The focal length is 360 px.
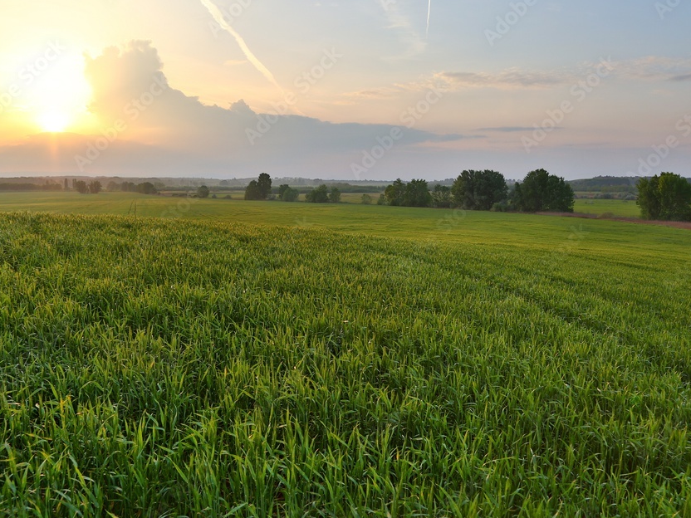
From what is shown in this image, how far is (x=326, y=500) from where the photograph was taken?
2197 mm

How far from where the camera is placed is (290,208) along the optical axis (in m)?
77.4

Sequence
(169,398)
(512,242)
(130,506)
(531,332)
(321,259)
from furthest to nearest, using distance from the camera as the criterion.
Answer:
(512,242)
(321,259)
(531,332)
(169,398)
(130,506)

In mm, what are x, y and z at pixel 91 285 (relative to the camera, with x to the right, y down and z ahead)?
(-3696, 397, 5183)

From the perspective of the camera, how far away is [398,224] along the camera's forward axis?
59.0m

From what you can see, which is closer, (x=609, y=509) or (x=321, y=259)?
(x=609, y=509)

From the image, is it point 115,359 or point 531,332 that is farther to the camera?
point 531,332

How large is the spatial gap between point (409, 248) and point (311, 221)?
1827 inches

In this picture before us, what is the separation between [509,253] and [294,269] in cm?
1523

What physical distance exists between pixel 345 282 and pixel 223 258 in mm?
2779

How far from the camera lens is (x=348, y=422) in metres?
2.93

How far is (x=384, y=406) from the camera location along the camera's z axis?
314 centimetres

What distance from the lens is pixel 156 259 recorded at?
704 cm

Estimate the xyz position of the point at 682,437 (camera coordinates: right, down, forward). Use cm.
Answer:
(273, 145, 293)

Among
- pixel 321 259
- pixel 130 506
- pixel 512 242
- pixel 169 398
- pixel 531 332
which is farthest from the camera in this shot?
pixel 512 242

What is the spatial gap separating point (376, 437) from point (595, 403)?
2351 millimetres

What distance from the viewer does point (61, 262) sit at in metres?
6.25

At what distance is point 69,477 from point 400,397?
2.52 meters

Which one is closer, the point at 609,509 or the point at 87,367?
the point at 609,509

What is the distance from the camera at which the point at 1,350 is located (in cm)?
343

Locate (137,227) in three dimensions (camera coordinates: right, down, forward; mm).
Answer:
(-6437, -955, 11045)

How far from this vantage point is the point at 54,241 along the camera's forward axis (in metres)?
7.84

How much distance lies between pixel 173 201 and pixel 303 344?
81260mm
